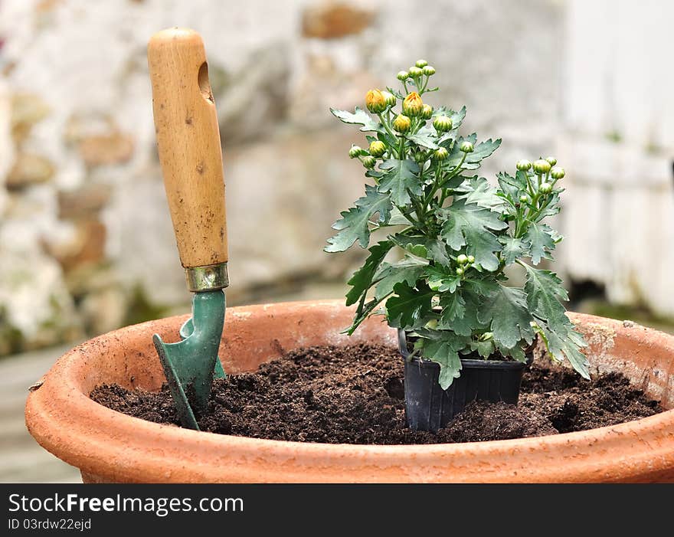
how far apart the chrysanthemum plant at column 452, row 235 and point column 211, row 276
Answer: ~5.9 inches
depth from camera for the garden trowel
Answer: ~31.0 inches
How far away does the chrysanthemum plant sit from the point where this was shot?
Answer: ~29.9 inches
